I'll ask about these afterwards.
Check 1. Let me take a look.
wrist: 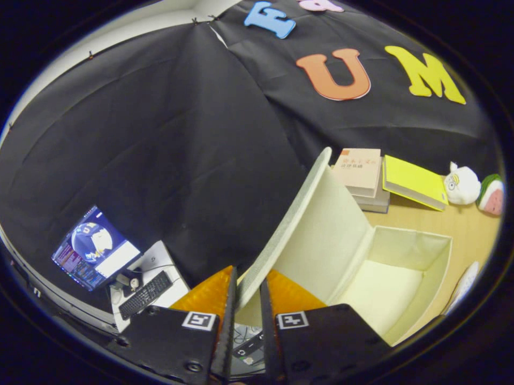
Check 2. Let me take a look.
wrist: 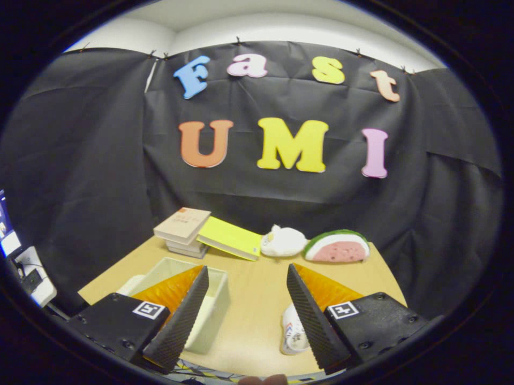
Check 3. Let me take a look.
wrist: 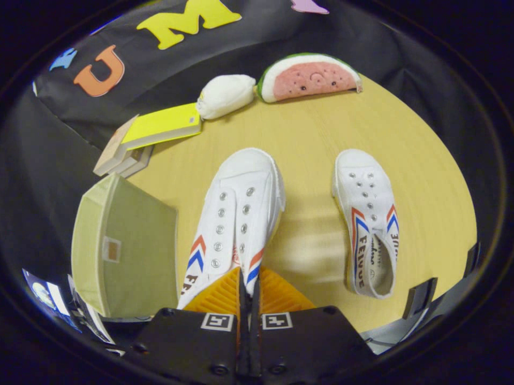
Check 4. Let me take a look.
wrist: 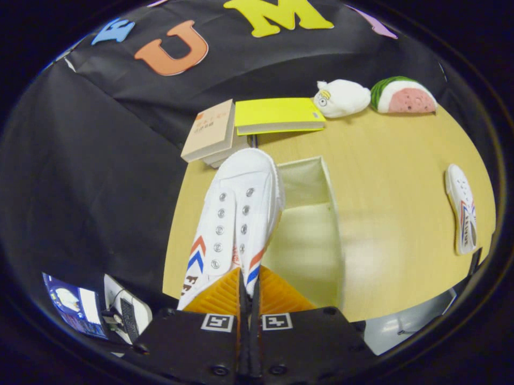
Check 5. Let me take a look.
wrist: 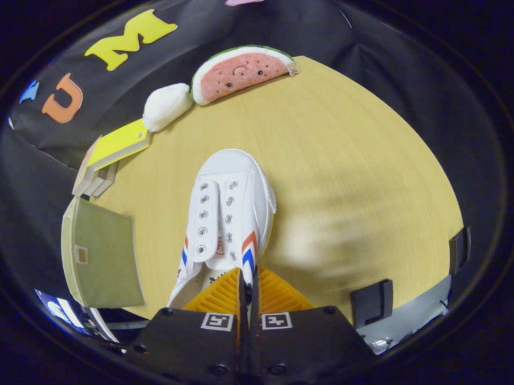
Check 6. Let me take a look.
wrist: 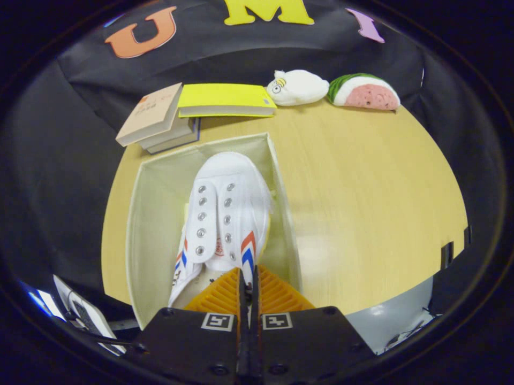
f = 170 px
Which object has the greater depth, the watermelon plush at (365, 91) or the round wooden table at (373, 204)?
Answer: the watermelon plush
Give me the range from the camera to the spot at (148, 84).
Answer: around 45.8 cm
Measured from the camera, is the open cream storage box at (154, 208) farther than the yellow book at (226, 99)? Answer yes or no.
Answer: no
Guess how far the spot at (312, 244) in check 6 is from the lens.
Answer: around 29.1 cm
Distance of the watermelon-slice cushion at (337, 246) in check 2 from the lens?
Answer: around 59.6 cm
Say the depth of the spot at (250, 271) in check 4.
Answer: around 11.5 cm
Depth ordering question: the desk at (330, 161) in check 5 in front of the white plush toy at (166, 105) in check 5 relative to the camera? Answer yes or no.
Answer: yes
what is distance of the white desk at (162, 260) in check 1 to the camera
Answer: around 62.1 cm
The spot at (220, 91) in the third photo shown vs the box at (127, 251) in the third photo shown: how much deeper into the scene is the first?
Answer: around 18.5 cm
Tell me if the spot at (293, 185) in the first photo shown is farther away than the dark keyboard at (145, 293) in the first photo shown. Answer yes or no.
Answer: yes
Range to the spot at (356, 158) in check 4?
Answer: around 38.6 cm
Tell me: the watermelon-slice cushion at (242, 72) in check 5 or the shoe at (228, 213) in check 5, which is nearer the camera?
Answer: the shoe
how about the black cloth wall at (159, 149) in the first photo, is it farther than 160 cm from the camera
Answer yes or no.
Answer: no
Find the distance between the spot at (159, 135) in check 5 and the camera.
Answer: around 46.5 cm
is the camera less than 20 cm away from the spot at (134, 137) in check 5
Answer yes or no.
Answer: no
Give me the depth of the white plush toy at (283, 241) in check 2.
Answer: around 65.2 cm
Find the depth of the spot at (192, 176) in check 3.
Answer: around 38.9 cm
